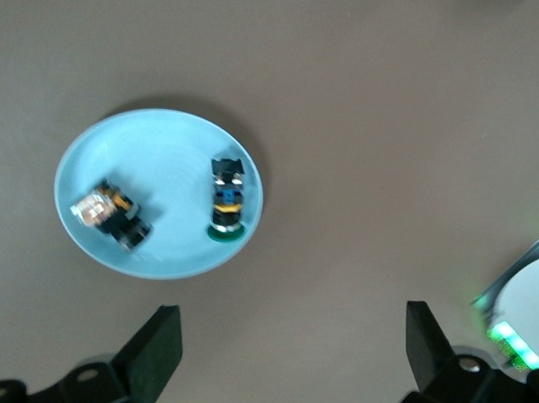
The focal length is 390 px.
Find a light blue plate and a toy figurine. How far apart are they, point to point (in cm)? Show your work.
Light blue plate: at (153, 153), depth ≈ 36.9 cm
Toy figurine: at (107, 211), depth ≈ 35.4 cm
Difference in the image plane ≈ 6.4 cm
Depth difference = 36.9 - 35.4 = 1.5 cm
Straight-line distance = sqrt(difference in the image plane^2 + depth difference^2) = sqrt(6.4^2 + 1.5^2) = 6.6 cm
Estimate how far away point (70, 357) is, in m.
0.447
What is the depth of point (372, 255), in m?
0.492
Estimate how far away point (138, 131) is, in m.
0.356
